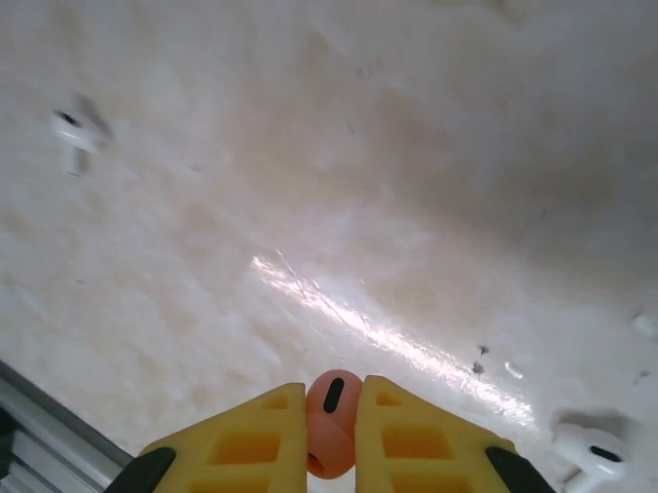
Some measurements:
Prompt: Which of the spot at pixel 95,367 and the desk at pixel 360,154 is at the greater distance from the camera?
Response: spot at pixel 95,367

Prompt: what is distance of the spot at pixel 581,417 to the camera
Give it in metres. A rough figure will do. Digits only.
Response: 0.14

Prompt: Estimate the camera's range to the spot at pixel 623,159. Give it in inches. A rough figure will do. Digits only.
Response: 5

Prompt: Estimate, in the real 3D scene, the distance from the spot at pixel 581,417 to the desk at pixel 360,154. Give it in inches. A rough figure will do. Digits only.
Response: 5

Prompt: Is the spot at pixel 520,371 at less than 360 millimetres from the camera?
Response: Yep

